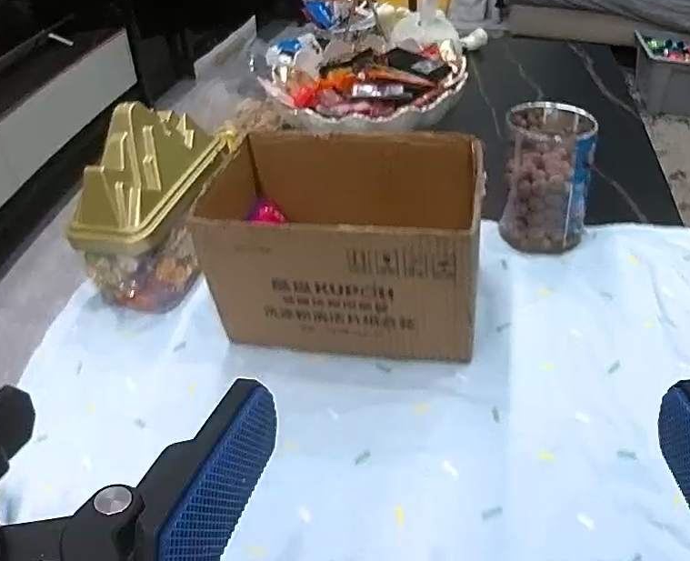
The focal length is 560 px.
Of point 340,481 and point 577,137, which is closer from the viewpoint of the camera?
point 340,481

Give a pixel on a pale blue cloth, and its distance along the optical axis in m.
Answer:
(461, 493), 0.396 m

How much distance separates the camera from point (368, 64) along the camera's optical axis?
757mm

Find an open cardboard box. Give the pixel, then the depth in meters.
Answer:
(348, 255), 0.424 meters

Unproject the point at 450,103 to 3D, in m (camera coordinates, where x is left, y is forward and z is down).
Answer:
(-0.131, 0.685, -0.227)

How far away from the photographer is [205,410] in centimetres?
48.7

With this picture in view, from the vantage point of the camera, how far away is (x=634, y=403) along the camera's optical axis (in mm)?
422

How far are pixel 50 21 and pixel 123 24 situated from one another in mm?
288

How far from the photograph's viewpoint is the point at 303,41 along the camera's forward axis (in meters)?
0.922

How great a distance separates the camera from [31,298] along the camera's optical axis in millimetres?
1299

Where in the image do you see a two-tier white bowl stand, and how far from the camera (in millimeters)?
(361,93), 681 millimeters

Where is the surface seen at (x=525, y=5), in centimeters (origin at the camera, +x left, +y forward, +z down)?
(-62.3, 178.0, -100.2)

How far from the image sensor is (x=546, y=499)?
378mm

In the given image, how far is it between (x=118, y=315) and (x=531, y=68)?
852mm

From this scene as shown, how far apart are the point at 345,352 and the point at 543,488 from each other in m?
0.212

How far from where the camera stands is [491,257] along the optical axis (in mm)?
586

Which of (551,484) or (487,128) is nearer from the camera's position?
(551,484)

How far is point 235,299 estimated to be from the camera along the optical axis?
1.618ft

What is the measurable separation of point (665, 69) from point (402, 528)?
1700mm

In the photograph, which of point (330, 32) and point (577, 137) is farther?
point (330, 32)

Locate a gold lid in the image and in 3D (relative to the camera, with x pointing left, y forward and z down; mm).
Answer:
(141,193), at (209, 536, -82)

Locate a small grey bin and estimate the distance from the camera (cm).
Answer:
(677, 64), 145.7 cm
